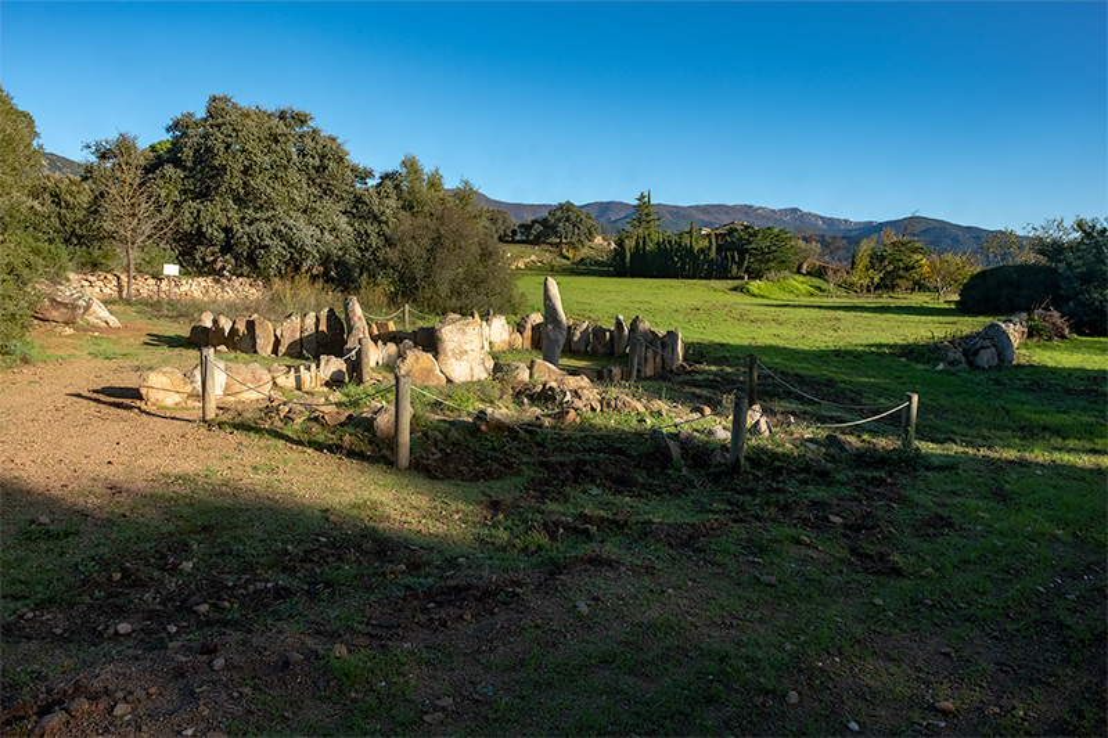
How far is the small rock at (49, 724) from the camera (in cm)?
333.8
